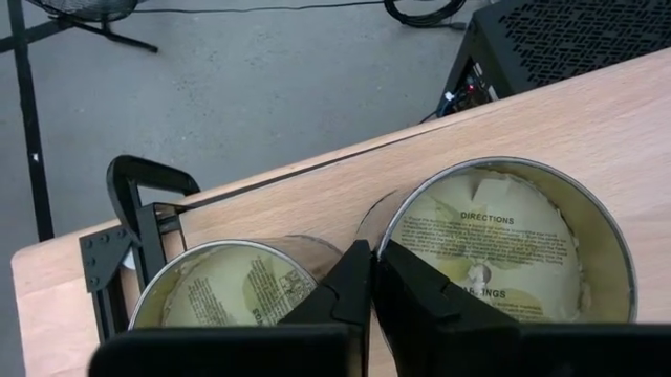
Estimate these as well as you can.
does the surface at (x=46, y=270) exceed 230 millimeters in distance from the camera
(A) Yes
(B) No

A

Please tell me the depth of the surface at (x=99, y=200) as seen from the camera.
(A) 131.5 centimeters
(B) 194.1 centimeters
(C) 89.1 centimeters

A

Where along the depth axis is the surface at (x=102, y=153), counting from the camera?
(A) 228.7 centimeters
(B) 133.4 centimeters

B

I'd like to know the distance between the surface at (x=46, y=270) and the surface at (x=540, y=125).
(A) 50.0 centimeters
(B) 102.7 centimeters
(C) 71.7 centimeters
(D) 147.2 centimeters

A

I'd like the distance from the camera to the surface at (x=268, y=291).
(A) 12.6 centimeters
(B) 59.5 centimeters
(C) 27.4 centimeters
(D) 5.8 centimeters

A

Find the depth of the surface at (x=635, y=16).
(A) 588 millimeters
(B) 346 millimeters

A

